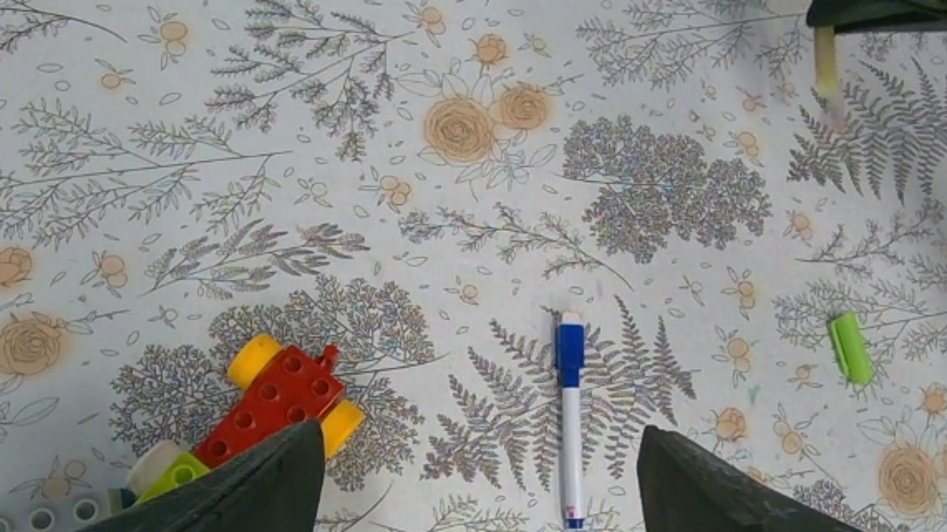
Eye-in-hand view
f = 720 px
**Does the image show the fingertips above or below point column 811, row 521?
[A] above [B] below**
[A]

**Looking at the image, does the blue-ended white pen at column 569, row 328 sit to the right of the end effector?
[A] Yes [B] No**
[A]

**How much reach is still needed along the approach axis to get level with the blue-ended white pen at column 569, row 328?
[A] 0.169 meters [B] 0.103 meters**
[A]

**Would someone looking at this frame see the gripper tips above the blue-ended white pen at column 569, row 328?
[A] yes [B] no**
[B]

